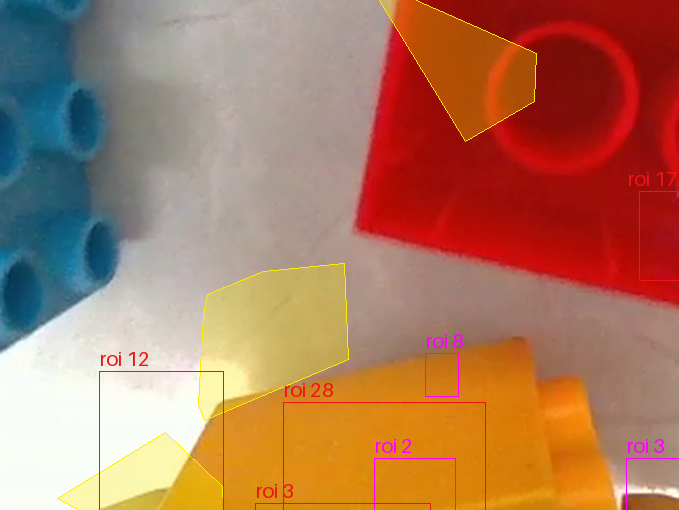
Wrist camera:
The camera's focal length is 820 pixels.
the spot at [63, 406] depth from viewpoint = 0.120 meters
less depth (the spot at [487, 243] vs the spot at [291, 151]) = The spot at [487, 243]
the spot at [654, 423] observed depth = 0.100 meters
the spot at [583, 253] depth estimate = 0.077 meters
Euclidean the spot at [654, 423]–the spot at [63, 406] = 0.081 meters
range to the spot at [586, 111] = 0.085 meters
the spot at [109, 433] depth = 0.119 meters
